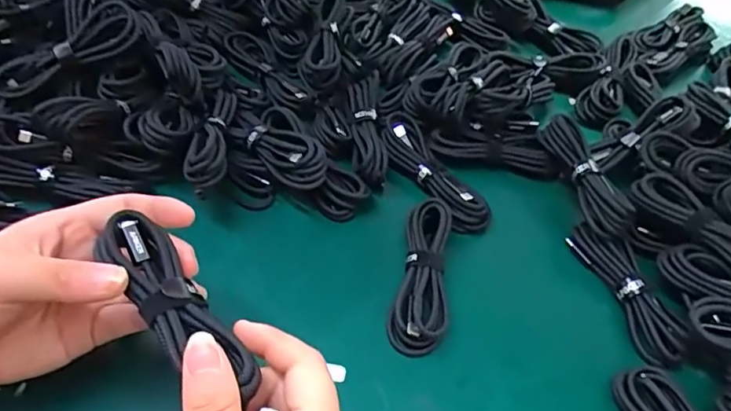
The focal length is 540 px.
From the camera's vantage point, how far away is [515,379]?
33.6 cm

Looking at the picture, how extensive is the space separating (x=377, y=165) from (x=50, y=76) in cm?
25.0

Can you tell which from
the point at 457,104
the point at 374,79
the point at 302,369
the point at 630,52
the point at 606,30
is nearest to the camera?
the point at 302,369

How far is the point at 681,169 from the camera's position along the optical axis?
1.266 feet

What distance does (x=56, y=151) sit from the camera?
1.226ft

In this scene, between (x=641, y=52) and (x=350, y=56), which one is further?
(x=641, y=52)

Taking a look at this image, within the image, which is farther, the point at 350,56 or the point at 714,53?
the point at 714,53

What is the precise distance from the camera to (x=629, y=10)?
646 millimetres

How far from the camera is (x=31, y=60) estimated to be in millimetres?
412

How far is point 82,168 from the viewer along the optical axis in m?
0.384

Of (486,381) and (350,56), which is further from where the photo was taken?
(350,56)

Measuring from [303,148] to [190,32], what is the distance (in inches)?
7.61

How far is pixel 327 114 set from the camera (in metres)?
0.438

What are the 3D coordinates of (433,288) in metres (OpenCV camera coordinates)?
(0.043, 0.053, 0.342)

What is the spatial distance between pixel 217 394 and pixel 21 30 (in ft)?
1.383

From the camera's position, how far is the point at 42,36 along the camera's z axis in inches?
18.46

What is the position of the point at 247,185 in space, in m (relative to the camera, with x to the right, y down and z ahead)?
(-0.086, -0.015, 0.401)

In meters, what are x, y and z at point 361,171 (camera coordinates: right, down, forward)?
(-0.003, -0.025, 0.406)

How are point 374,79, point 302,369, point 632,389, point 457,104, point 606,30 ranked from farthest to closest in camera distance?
point 606,30 > point 374,79 > point 457,104 > point 632,389 > point 302,369

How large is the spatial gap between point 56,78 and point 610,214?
41.6 centimetres

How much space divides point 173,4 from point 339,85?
15.9cm

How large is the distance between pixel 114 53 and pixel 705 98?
1.604 feet

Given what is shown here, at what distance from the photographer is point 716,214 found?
0.361 meters
